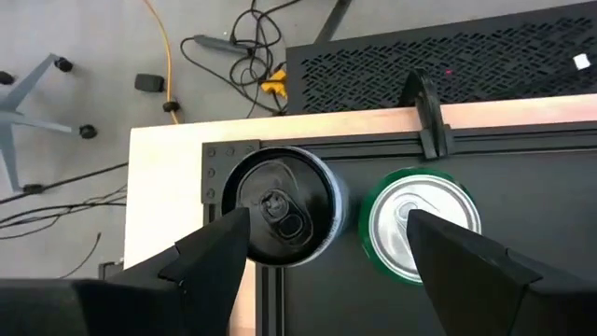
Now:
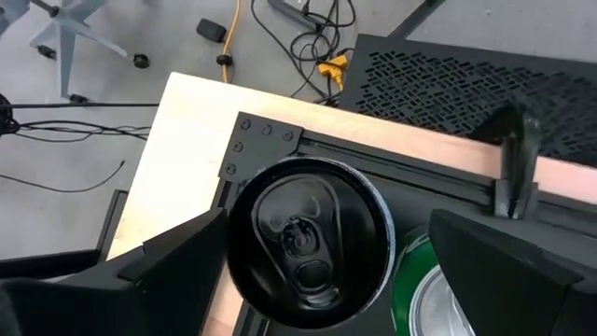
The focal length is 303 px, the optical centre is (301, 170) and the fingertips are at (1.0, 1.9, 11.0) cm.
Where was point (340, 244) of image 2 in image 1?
[305, 199]
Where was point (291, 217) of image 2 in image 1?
[264, 192]
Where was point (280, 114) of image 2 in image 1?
[237, 135]
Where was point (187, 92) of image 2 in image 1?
[151, 142]
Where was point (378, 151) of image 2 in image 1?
[325, 139]
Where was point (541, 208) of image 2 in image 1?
[457, 142]
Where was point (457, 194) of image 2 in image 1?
[396, 152]
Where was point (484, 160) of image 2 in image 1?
[408, 119]
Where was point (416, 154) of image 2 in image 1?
[356, 131]
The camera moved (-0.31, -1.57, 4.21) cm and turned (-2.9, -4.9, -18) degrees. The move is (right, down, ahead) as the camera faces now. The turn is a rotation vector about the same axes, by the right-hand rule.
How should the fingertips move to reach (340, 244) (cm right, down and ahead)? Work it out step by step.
In image 1: (305, 199)
Lens distortion: small
Without the rotation = (305, 199) rotated by (2.9, 4.9, 18) degrees = (324, 188)
Disparity in y = 188 - 244 = -56 px
Pixels from centre = 188 - 170 = 18 px
Depth = (focal length * move down - pixels from centre * move ahead) / disparity = (303 * (-1.57) - 18 * 4.21) / (-56) = (-475.71 - 75.78) / (-56) = -551.49 / (-56) = 9.8 cm
Right of the camera = (x - centre x) * depth / focal length = (340 - 301) * 9.8 / 303 = 1.3 cm
Down from the camera = (y - centre y) * depth / focal length = (244 - 170) * 9.8 / 303 = 2.4 cm
From the fingertips = (right, down, depth) - fingertips = (1.3, 2.4, 9.8) - (1.0, 1.9, 11.0) = (0.3, 0.5, -1.2) cm
Would closing now pinch that exact spot? yes
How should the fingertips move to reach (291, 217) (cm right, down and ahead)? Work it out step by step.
In image 1: (264, 192)
Lens distortion: small
Without the rotation = (264, 192) rotated by (2.9, 4.9, 18) degrees = (287, 168)
Disparity in y = 168 - 217 = -49 px
Pixels from centre = 168 - 170 = -2 px
Depth = (focal length * move down - pixels from centre * move ahead) / disparity = (303 * (-1.57) - (-2) * 4.21) / (-49) = (-475.71 - (-8.42)) / (-49) = -467.29 / (-49) = 9.5 cm
Right of the camera = (x - centre x) * depth / focal length = (291 - 301) * 9.5 / 303 = -0.3 cm
Down from the camera = (y - centre y) * depth / focal length = (217 - 170) * 9.5 / 303 = 1.5 cm
From the fingertips = (right, down, depth) - fingertips = (-0.3, 1.5, 9.5) - (1.0, 1.9, 11.0) = (-1.3, -0.4, -1.5) cm
Would closing now pinch that exact spot? yes
